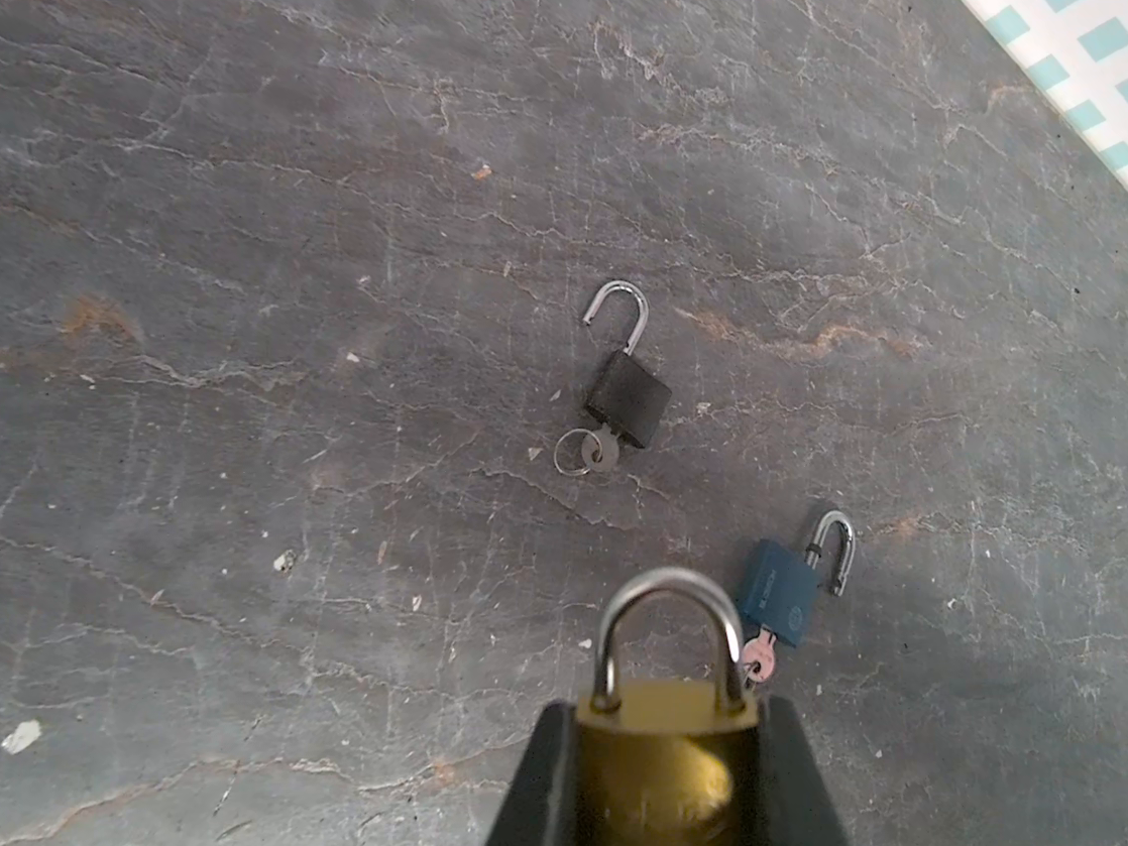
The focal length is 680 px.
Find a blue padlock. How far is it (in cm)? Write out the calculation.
Location: (780, 575)
Endpoints: (768, 629), (828, 512)
Size in the image = sqrt((828 - 768)**2 + (629 - 512)**2) = 131 px
Real size ~ 6.7 cm
Distance from the camera = focal length * real size / size in the image = 680 * 6.7 / 131 = 34.8 cm
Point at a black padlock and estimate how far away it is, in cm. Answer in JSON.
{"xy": [626, 402], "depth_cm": 29.3}
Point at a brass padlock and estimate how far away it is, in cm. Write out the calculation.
Location: (666, 730)
Endpoints: (580, 738), (755, 738)
Size in the image = 755 - 580 = 175 px
Real size ~ 2.1 cm
Distance from the camera = focal length * real size / size in the image = 680 * 2.1 / 175 = 8.2 cm
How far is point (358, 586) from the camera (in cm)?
23.7
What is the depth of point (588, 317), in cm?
29.8
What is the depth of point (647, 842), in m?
0.069
